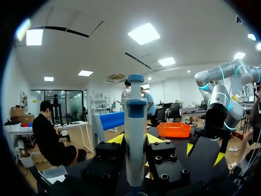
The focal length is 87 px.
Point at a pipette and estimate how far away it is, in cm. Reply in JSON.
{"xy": [135, 135], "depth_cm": 7.1}
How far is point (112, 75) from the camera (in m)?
4.168
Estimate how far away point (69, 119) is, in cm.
437.2
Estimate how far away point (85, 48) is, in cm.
176.4
